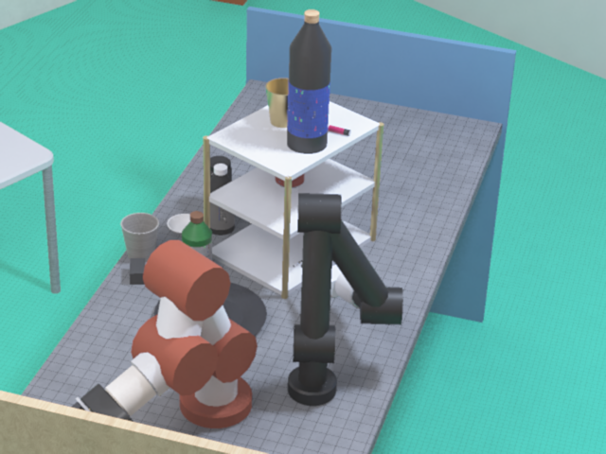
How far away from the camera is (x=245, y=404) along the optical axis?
302.1 cm

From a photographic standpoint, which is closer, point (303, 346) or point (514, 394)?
point (303, 346)

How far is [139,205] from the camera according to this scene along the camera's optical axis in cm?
486.3

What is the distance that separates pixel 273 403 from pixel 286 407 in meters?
0.03

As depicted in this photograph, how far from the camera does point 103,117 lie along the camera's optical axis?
531.8 centimetres

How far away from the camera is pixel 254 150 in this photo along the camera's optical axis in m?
3.29

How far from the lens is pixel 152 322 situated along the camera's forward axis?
2.84 m

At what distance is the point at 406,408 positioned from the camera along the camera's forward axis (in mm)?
4086

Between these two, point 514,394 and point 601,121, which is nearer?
point 514,394

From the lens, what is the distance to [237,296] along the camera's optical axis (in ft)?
11.01

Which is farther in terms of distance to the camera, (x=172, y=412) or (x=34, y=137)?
(x=34, y=137)

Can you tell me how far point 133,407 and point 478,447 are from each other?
1.42 m

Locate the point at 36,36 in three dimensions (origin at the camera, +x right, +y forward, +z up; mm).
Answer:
(-1007, 5813, 721)

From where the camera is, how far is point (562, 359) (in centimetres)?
427.8

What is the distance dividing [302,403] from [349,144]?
0.60m

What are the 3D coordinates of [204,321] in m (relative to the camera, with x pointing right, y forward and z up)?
(-0.184, 2.859, -0.175)

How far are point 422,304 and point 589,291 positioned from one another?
1.32m
